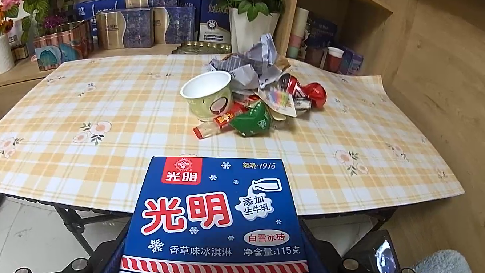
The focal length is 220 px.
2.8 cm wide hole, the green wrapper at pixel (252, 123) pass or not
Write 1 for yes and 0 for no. 0
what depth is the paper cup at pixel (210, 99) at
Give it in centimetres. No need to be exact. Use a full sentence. In camera coordinates, the paper cup at pixel (210, 99) has a depth of 33 cm.
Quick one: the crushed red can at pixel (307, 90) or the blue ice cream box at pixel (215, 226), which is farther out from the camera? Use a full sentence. Of the pair the blue ice cream box at pixel (215, 226) and the crushed red can at pixel (307, 90), the one farther out is the crushed red can.
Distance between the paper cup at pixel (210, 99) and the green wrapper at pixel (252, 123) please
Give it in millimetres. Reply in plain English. Straight-line distance, the paper cup at pixel (210, 99) to the green wrapper at pixel (252, 123): 73 mm.
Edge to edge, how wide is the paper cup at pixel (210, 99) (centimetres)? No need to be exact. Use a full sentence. The physical width of the paper cup at pixel (210, 99) comes out to 8 cm.
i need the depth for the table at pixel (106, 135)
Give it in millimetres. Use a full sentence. The camera is separated from the table at pixel (106, 135) by 330 mm.
